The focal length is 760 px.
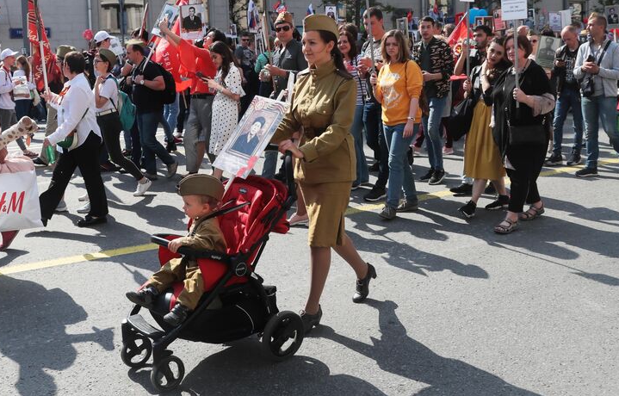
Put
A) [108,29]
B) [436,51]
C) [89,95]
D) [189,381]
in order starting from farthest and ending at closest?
[108,29]
[436,51]
[89,95]
[189,381]

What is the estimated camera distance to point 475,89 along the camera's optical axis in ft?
25.9

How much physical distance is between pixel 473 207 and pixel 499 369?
3.63 meters

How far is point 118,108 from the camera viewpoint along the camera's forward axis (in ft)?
29.7

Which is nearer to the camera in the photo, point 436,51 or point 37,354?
point 37,354

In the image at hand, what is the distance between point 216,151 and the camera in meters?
8.71

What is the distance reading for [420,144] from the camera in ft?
39.8

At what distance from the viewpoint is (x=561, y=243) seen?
6.81 metres

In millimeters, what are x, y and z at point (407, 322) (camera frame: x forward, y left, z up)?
(4935, -638, -808)

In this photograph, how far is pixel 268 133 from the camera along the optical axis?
4.29m

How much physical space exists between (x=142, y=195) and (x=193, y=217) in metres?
5.03

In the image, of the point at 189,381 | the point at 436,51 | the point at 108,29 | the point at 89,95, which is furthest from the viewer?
the point at 108,29

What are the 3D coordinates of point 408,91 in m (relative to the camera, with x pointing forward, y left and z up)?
(7.50, -0.98, 1.05)

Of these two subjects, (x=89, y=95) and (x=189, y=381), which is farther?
(x=89, y=95)

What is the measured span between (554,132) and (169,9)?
18.8 ft

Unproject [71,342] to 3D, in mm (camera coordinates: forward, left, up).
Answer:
(4647, 1457, -884)

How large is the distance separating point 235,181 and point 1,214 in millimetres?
2230

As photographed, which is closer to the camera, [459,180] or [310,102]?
[310,102]

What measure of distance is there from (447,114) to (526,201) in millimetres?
2823

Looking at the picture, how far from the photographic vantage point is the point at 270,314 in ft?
14.3

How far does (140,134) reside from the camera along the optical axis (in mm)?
10049

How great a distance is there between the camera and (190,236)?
411 centimetres

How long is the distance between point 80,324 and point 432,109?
5760 millimetres
